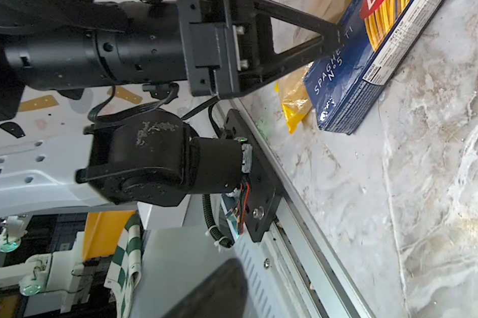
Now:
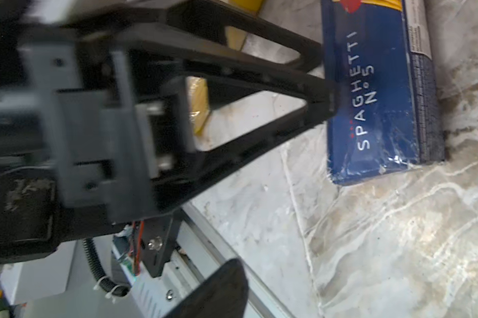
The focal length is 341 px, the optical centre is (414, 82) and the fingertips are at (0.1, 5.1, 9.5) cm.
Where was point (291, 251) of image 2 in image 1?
[385, 262]
